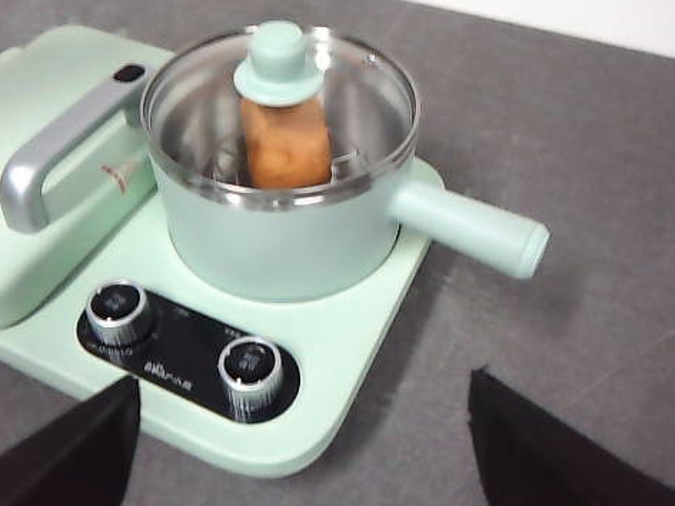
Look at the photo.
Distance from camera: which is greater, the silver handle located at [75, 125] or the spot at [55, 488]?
the silver handle located at [75, 125]
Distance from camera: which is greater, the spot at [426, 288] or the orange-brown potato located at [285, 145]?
the spot at [426, 288]
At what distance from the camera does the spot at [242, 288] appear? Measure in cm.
37.4 cm
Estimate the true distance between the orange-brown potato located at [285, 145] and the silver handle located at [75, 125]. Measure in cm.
12.8 cm
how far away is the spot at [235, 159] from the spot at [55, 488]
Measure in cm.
34.7 cm
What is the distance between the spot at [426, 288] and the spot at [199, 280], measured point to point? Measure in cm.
16.5 cm
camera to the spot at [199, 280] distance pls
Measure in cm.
38.8 cm
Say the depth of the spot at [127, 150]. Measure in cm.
41.4 cm
